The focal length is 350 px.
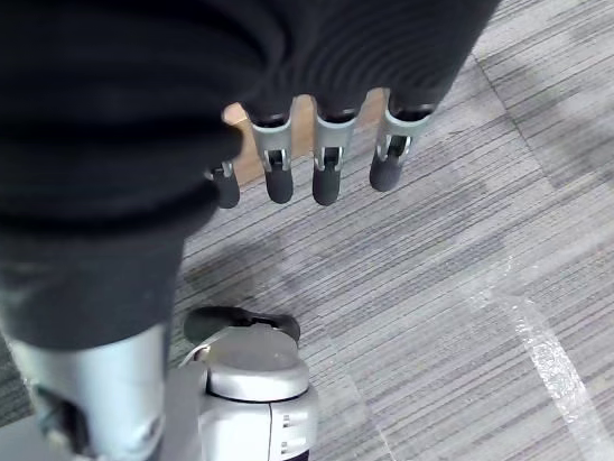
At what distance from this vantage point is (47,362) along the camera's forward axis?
0.207 feet

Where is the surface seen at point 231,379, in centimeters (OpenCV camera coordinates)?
(-5.2, 10.2, 23.0)

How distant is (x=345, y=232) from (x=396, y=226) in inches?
3.28

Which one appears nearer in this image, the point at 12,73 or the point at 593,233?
the point at 12,73

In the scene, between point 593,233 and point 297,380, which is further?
point 593,233

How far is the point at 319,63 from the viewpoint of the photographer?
93mm

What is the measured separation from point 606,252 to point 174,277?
2.455 feet

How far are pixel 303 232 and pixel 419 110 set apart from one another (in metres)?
0.46

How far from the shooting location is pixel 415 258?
1.952 ft

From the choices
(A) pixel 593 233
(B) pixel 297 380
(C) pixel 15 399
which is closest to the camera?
(B) pixel 297 380

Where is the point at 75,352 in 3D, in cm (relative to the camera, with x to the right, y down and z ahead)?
(-4.4, 2.3, 6.2)

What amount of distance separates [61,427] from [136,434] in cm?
1.7

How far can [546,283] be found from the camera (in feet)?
1.98

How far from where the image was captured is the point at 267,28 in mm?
68

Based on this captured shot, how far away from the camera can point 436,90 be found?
0.12 metres

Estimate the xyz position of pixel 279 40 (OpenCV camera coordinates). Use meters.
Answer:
(-0.006, -0.038, 0.074)

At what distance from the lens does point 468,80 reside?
643 mm

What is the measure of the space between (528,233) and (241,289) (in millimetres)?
475

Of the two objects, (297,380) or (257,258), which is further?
(257,258)

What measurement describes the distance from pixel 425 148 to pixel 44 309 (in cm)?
63.6

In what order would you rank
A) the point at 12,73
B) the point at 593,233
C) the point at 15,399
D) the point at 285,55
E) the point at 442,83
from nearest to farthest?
the point at 12,73 < the point at 285,55 < the point at 442,83 < the point at 15,399 < the point at 593,233

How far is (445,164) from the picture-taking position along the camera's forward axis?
0.62m

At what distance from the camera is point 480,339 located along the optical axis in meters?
0.58
